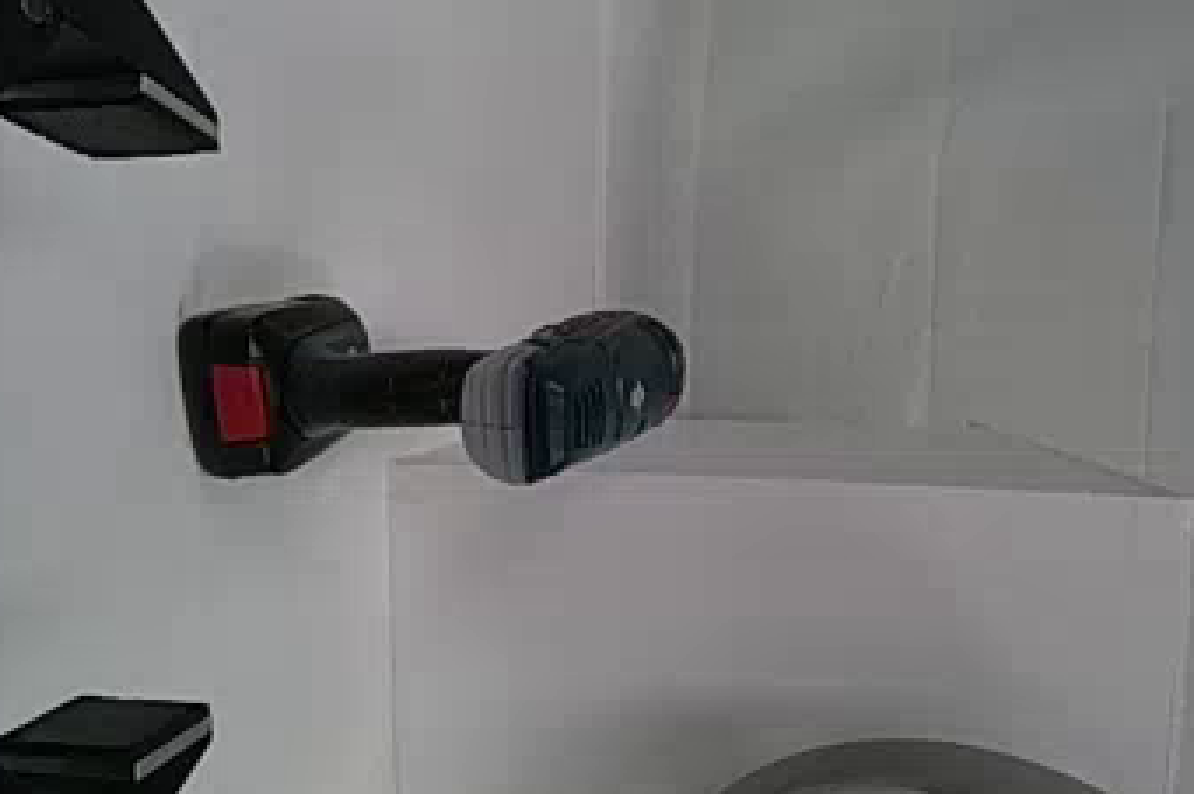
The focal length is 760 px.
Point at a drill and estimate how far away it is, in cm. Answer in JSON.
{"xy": [554, 397], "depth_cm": 23.0}
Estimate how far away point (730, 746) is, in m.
0.402
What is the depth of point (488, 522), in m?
0.422
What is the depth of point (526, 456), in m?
0.230
